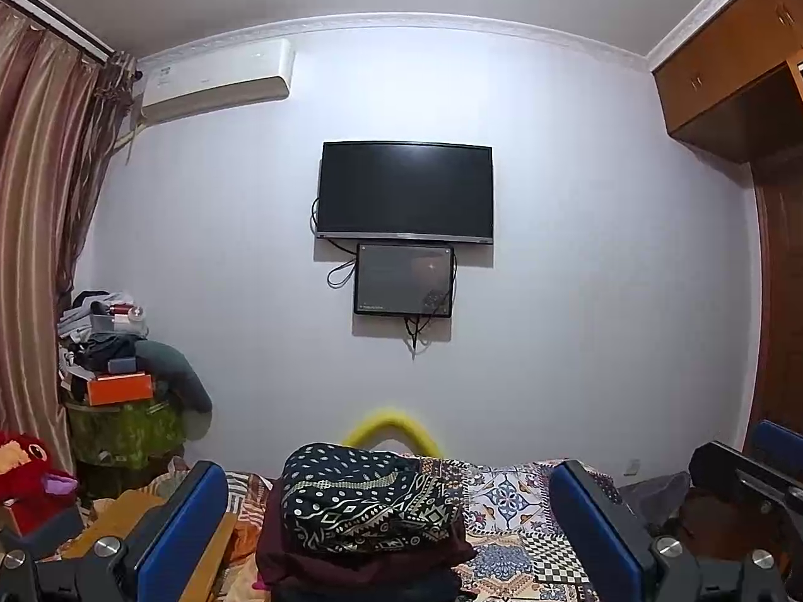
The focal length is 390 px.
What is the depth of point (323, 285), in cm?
153.9
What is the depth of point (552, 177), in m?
1.441
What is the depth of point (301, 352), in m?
1.572
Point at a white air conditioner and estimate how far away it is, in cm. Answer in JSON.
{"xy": [217, 78], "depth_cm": 131.6}
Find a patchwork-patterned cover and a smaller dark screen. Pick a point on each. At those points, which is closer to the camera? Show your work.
Patchwork-patterned cover: at (520, 585), depth ≈ 50.4 cm
Smaller dark screen: at (404, 280), depth ≈ 146.1 cm
Depths: 50.4 < 146.1
Answer: patchwork-patterned cover
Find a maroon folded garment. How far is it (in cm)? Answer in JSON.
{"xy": [350, 563], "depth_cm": 38.6}
